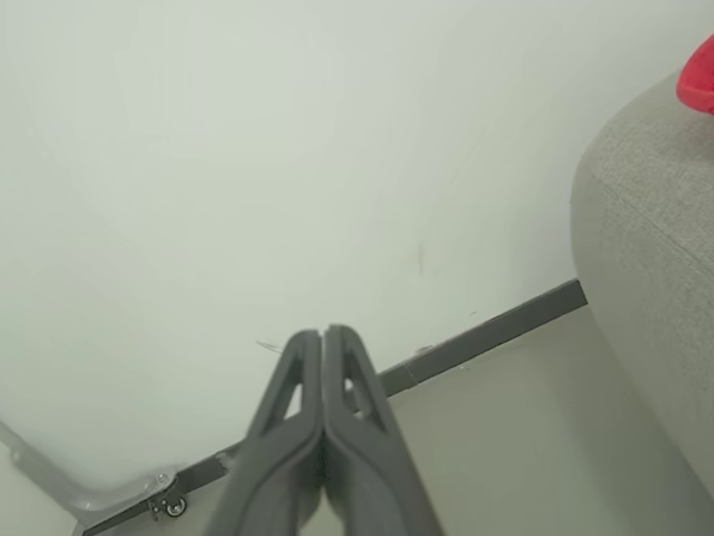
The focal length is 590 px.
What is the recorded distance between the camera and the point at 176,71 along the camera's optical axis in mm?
718

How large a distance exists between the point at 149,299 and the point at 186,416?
223mm

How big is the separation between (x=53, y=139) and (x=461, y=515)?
690mm

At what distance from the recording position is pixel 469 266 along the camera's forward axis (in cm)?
83.7

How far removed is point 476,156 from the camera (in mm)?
771

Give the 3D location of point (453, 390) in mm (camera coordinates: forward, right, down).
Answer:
(880, 144, 181)

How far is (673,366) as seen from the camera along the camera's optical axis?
37.6 cm

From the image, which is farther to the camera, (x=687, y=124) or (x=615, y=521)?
(x=615, y=521)

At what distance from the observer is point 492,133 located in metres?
0.76

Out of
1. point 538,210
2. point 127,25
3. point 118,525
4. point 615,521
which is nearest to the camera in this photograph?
point 615,521

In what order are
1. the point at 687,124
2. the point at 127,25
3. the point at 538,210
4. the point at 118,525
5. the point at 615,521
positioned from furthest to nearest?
the point at 118,525 > the point at 538,210 > the point at 127,25 > the point at 615,521 > the point at 687,124

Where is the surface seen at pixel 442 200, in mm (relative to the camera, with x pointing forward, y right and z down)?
(795, 108, -82)

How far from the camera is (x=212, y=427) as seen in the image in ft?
3.14

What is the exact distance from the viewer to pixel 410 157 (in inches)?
30.30

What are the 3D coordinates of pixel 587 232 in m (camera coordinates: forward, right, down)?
(0.498, 0.181, -0.026)

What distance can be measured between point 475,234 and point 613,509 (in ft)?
1.23

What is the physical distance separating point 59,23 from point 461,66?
0.46 meters

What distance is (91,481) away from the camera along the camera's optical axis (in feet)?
3.28

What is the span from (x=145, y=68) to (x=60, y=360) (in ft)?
1.54

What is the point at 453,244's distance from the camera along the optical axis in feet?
2.69

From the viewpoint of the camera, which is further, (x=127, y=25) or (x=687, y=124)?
(x=127, y=25)

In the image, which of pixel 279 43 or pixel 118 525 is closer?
pixel 279 43

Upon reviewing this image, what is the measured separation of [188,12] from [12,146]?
289 mm
